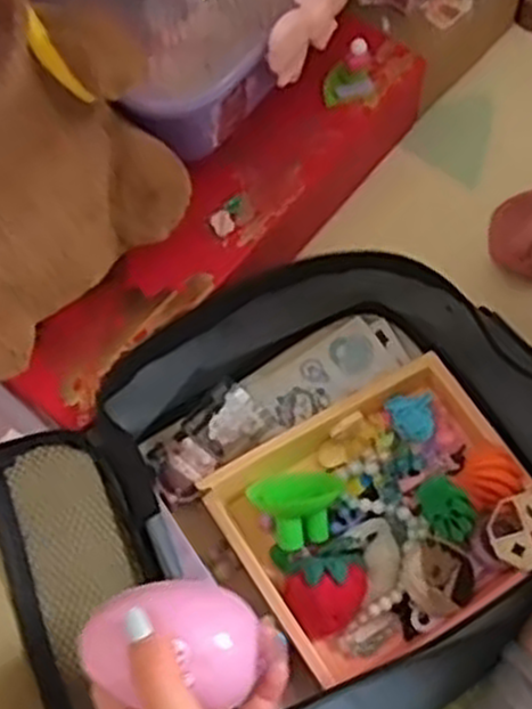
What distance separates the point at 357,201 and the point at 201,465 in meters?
0.232

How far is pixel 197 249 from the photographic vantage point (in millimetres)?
538

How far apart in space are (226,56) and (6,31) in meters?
0.171

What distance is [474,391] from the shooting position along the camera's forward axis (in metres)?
0.560

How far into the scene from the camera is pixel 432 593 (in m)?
0.505

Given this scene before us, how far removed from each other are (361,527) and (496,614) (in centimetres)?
8.9

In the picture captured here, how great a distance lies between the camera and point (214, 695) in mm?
361

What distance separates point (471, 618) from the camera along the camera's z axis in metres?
0.500

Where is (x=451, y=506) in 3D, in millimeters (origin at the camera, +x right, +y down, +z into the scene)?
(103, 85, 501)

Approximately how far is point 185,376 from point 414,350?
151mm

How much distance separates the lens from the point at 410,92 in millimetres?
600

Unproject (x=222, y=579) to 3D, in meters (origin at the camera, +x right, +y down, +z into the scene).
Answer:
(-0.025, 0.133, 0.531)

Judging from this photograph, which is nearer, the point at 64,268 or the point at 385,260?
the point at 64,268

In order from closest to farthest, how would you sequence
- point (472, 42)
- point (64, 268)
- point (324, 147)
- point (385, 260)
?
1. point (64, 268)
2. point (385, 260)
3. point (324, 147)
4. point (472, 42)

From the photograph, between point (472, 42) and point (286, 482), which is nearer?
point (286, 482)

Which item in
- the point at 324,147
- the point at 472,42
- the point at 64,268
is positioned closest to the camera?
the point at 64,268

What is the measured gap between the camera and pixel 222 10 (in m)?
0.519

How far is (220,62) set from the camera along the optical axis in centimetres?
52.3

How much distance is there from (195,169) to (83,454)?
0.185 meters

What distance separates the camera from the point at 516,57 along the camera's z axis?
2.269ft

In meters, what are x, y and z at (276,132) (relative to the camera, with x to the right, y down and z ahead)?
(0.006, -0.137, 0.567)

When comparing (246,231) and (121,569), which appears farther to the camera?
(246,231)

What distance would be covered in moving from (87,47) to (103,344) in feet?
0.568
